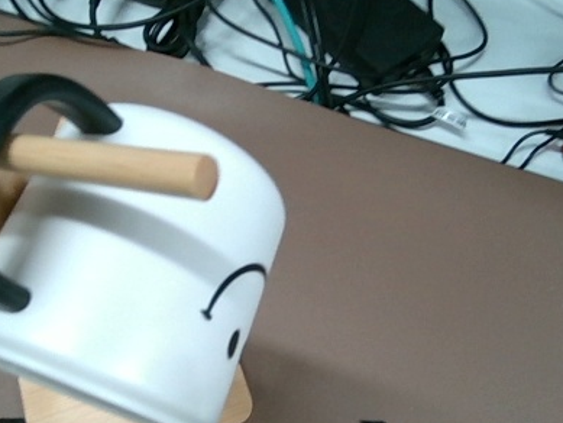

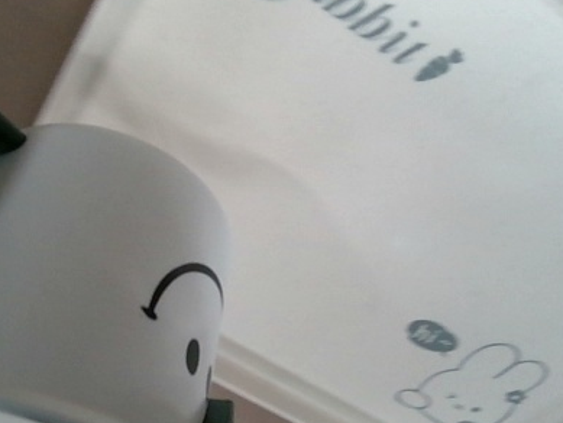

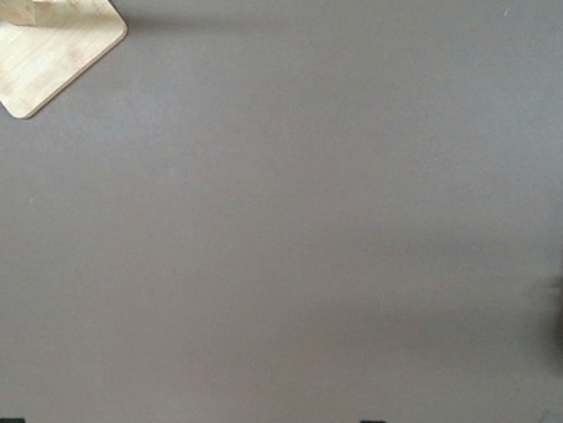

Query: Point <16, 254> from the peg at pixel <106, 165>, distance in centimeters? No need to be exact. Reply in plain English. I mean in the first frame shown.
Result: Around 5 cm.
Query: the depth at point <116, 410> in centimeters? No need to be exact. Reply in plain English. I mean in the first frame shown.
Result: Point <116, 410> sits about 15 cm away.
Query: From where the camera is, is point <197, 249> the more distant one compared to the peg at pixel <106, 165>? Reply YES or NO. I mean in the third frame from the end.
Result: YES
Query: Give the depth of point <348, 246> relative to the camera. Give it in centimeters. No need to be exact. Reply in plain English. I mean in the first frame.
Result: It's roughly 47 cm from the lens.
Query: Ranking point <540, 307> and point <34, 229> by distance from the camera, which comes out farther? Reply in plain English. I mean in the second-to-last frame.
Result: Point <540, 307> is the more distant one.
